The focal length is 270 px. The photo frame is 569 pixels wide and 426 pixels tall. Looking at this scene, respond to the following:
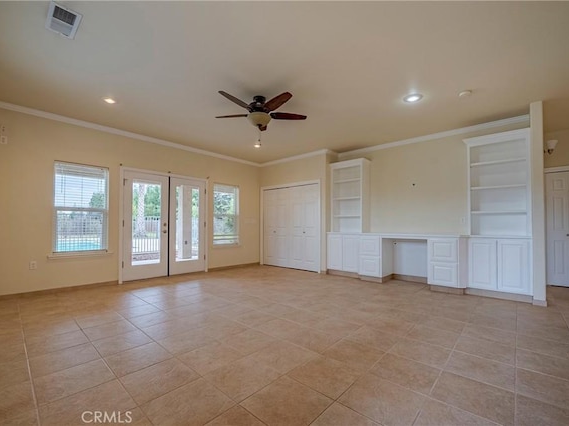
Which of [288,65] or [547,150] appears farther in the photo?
[547,150]

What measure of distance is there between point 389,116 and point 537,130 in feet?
6.50

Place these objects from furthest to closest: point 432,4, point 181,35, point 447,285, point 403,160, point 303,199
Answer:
point 303,199 > point 403,160 > point 447,285 > point 181,35 > point 432,4

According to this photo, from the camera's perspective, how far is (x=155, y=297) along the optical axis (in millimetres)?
4142

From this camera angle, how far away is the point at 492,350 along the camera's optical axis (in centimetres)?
245

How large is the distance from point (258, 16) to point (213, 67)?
3.02 feet

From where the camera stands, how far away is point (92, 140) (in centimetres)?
480

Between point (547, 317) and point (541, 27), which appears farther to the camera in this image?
point (547, 317)

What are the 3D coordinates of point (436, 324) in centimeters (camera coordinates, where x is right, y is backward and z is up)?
(174, -308, -127)

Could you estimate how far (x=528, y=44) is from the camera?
2.57m

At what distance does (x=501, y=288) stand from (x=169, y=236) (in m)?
6.01

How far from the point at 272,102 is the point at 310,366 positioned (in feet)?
9.30

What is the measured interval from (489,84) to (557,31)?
3.01 ft

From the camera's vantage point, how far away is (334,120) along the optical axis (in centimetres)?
451

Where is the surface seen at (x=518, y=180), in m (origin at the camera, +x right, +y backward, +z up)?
(3.82, -4.40, 0.53)

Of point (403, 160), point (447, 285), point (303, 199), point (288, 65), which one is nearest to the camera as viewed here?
point (288, 65)

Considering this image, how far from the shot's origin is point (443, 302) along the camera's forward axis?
3959 millimetres

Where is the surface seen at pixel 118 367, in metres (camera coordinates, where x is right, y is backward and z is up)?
(-1.31, -2.15, -1.22)

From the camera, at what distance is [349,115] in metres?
4.30

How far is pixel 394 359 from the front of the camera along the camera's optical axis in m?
2.28

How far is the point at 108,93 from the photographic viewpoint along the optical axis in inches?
142

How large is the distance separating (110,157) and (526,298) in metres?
7.19

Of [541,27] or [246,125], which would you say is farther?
[246,125]
